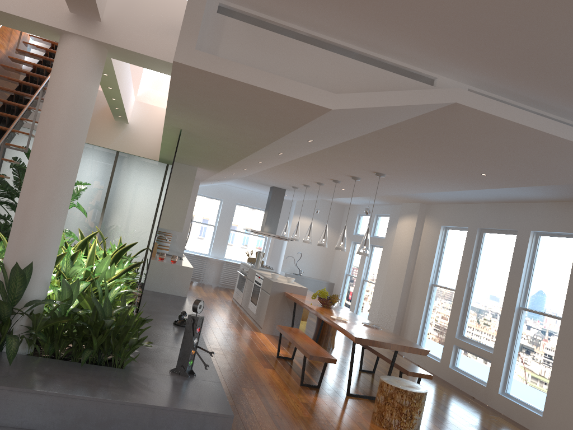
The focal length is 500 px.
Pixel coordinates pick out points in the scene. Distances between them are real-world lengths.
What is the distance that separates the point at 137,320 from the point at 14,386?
1.23m

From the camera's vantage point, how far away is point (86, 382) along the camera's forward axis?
10.2 ft

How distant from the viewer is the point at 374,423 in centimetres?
472

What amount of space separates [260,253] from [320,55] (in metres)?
7.10

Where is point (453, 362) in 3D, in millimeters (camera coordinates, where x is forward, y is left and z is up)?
(7377, -2483, -2192)

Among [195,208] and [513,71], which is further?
[195,208]

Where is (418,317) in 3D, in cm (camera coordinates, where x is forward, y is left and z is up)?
(843, -225, -174)

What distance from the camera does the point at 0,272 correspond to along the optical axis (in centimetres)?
341

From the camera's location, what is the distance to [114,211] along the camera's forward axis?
7640 mm

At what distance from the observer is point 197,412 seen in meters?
3.05

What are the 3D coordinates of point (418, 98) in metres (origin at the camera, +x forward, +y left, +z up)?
(2.86, -0.76, 0.67)

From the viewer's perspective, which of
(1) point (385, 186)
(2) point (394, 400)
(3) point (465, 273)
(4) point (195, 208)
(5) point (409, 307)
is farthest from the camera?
(4) point (195, 208)

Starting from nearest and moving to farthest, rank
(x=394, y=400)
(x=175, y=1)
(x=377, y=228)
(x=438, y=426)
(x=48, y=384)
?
(x=48, y=384)
(x=175, y=1)
(x=394, y=400)
(x=438, y=426)
(x=377, y=228)

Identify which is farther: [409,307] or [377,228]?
[377,228]

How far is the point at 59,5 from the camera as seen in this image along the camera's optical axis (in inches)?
133

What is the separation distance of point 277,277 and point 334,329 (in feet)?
4.20

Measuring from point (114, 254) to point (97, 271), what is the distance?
61.6 inches

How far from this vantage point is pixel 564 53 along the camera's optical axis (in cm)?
243

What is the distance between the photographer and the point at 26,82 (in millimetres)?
5977

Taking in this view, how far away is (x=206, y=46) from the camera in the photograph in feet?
8.77

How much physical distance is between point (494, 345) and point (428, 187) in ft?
7.76

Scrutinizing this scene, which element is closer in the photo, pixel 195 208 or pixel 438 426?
pixel 438 426

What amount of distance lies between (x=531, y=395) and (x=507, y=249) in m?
1.93
